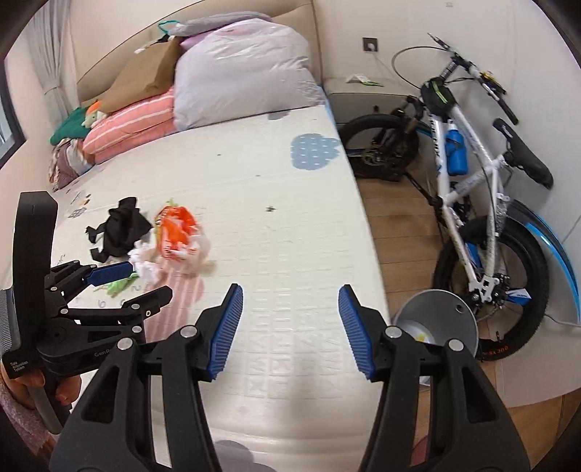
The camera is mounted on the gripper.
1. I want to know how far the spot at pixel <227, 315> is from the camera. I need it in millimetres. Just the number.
93
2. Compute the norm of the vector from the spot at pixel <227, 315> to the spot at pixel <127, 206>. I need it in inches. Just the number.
14.8
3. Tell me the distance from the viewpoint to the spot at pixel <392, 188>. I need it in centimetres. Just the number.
106.4
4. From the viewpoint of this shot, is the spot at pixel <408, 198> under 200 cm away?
yes
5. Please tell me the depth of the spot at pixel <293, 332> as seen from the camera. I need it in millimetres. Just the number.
216
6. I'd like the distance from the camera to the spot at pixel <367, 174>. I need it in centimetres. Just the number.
107.0
